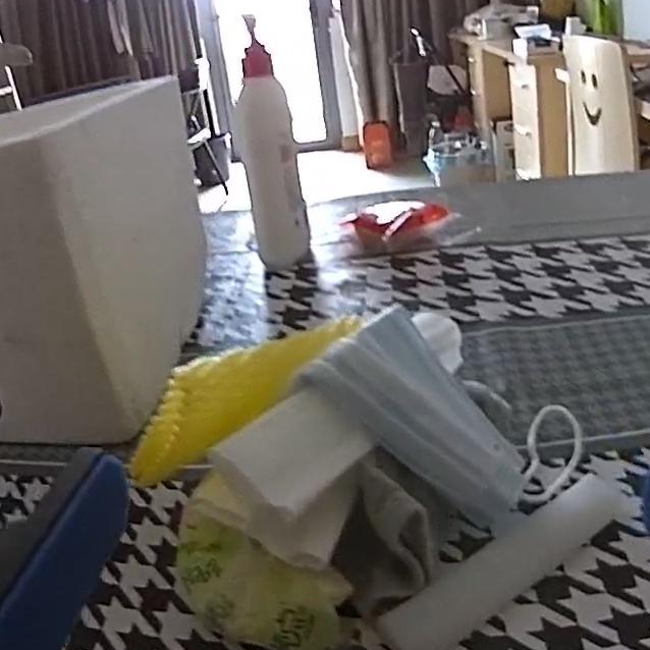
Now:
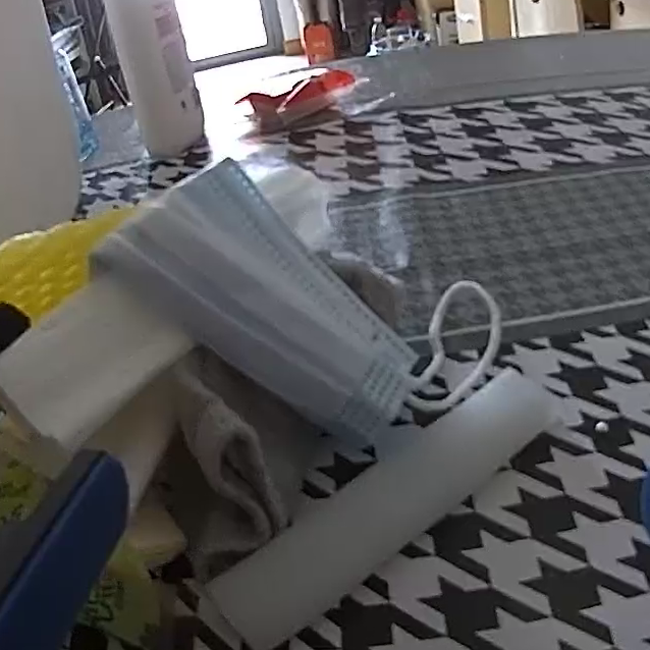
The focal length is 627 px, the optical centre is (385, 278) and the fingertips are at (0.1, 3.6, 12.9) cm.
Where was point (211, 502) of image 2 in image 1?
[377, 561]
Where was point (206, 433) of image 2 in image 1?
[391, 510]
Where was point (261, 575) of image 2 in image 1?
[415, 614]
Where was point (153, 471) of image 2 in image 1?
[338, 536]
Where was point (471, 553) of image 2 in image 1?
[563, 602]
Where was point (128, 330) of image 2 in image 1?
[329, 432]
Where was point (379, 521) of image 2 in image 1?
[498, 578]
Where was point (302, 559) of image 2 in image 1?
[444, 604]
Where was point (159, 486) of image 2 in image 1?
[338, 547]
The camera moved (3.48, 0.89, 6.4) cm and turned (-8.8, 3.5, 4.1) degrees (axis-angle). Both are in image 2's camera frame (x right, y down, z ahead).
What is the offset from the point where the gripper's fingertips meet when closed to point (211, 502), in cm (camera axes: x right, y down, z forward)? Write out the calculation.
Same point in image 1: (377, 561)
Lens distortion: too large to triangulate
Depth ≈ 14.8 cm
Right of the camera ≈ -4.4 cm
Down from the camera ≈ 5.7 cm
From the fingertips = (right, down, depth) − fingertips = (-4.4, 5.7, 14.8) − (0.1, 3.6, 12.9) = (-4.5, 2.1, 1.9) cm
Between the fingers? no
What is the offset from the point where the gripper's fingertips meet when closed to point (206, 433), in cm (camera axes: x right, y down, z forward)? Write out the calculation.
Same point in image 1: (391, 510)
Lens distortion: small
Corrected for the turn = (391, 510) rotated by (8.8, -3.5, -4.1) degrees = (366, 406)
Disparity in x = 366 − 206 = 160 px
Pixels from centre = 366 − 385 = -19 px
Depth = (focal length × move right − pixels from centre × move ahead) ÷ disparity = (627 × 3.48 − (-19) × 6.4) ÷ 160 = (2181.96 − (-121.6)) ÷ 160 = 2303.56 ÷ 160 = 14.4 cm
Right of the camera ≈ -4.3 cm
Down from the camera ≈ 3.8 cm
From the fingertips = (right, down, depth) − fingertips = (-4.3, 3.8, 14.4) − (0.1, 3.6, 12.9) = (-4.4, 0.2, 1.5) cm
Between the fingers? maybe
